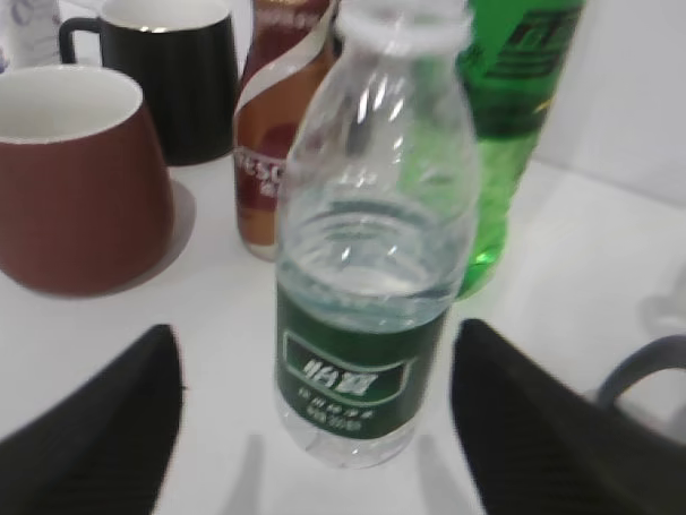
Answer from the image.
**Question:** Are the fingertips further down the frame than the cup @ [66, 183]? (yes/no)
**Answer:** Yes.

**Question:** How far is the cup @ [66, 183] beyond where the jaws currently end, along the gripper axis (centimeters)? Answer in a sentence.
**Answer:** For the fingertips to be even with the cup @ [66, 183], the arm must advance 12.0 cm.

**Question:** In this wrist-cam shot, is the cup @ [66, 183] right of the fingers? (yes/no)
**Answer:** No.

